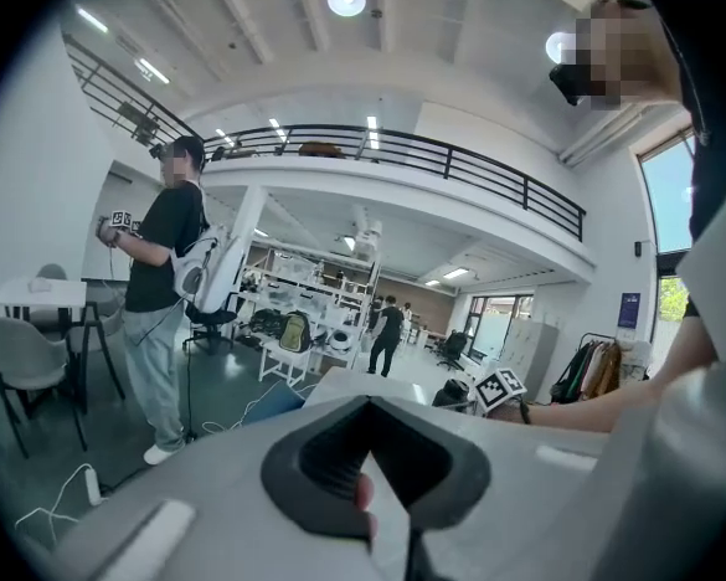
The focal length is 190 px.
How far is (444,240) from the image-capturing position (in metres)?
3.173

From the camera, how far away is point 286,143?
2655 millimetres

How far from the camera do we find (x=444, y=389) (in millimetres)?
633

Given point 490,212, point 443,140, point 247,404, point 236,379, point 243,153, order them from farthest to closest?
1. point 243,153
2. point 443,140
3. point 490,212
4. point 236,379
5. point 247,404

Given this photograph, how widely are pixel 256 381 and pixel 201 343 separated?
3.755ft

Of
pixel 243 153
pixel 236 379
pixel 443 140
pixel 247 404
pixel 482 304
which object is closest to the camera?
pixel 247 404

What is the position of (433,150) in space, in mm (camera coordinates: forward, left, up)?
(2310, -1012, 2045)

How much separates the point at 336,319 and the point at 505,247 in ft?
7.888

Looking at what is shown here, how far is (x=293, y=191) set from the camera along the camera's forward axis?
2415 millimetres

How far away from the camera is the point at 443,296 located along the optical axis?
18.413 feet

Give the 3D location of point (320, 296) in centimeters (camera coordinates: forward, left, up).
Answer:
(233.7, 53.3, -6.8)

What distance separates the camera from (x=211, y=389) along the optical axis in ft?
4.275

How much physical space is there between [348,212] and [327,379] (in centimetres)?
309.6

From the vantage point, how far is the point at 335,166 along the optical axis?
2133 millimetres

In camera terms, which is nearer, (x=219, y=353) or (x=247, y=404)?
(x=247, y=404)

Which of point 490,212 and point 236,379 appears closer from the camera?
point 236,379

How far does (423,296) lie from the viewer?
5.634m

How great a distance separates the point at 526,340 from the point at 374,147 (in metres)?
3.959

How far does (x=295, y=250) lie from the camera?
2350 millimetres

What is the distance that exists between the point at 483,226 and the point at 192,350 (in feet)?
12.519

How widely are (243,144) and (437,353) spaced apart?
23.340 feet

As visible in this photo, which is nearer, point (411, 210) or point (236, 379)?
point (236, 379)

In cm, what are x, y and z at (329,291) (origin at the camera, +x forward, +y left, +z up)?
(227.5, 41.0, -0.6)
